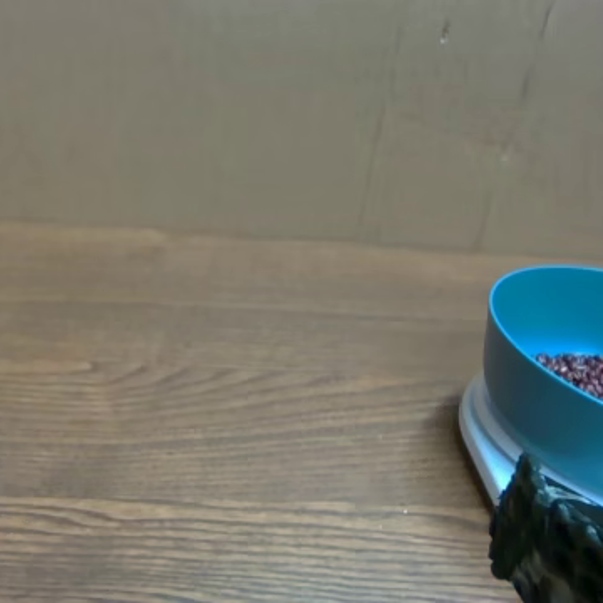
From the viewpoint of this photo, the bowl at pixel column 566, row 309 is 14.4 inches away.
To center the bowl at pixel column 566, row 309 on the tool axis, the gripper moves 8.5 inches to the right and 3.7 inches down.
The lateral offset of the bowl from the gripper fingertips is 8.5 inches to the right.
